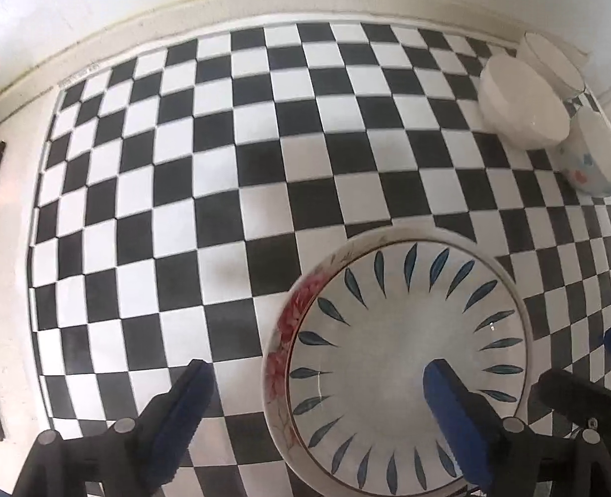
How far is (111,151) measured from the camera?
24.1cm

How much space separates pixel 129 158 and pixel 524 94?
39.6 cm

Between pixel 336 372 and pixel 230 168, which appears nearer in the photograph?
pixel 336 372

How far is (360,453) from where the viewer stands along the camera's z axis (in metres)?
0.166

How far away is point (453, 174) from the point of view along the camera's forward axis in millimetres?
246

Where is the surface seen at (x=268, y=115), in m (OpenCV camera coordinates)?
(-0.033, -0.119, 0.252)

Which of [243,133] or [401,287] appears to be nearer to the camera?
[401,287]

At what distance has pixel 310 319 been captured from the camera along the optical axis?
176mm

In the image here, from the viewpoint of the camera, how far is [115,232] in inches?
8.79

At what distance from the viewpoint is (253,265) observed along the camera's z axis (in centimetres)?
22.1

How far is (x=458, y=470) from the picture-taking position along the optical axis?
0.153 meters

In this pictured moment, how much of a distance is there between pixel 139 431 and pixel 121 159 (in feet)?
0.829

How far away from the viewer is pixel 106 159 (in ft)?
0.785

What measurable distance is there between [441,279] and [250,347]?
0.473ft

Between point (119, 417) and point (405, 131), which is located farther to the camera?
point (405, 131)

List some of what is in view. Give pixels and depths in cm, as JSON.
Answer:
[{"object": "floral plate", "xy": [282, 343], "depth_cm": 16.8}, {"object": "blue-leaf plate", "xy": [407, 368], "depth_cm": 19.1}]

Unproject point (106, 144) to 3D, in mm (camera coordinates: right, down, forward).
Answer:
(-197, -108, 243)

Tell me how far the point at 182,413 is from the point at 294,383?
0.094 m
